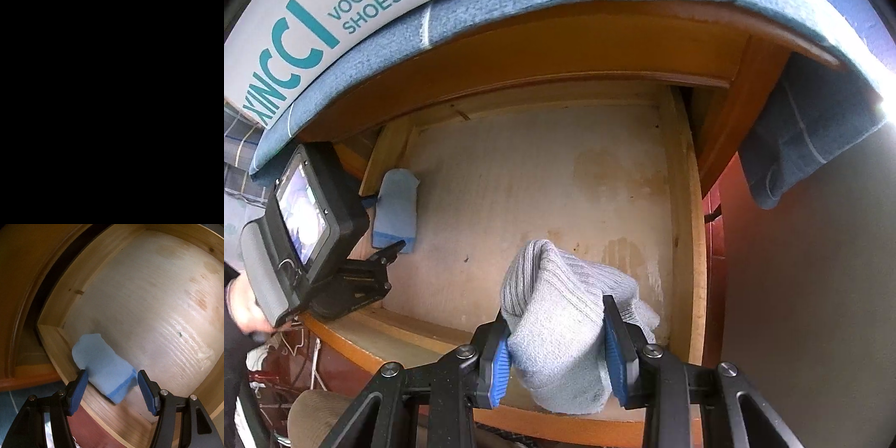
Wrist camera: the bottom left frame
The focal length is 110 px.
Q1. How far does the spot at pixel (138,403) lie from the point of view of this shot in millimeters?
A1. 113

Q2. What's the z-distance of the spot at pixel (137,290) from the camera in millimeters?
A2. 148

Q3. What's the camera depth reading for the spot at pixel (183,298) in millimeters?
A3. 117

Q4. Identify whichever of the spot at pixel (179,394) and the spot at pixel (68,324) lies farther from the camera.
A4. spot at pixel (68,324)

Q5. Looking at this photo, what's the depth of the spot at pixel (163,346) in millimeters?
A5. 123

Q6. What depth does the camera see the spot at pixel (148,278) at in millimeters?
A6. 142

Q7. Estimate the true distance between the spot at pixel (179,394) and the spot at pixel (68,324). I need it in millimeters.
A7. 223

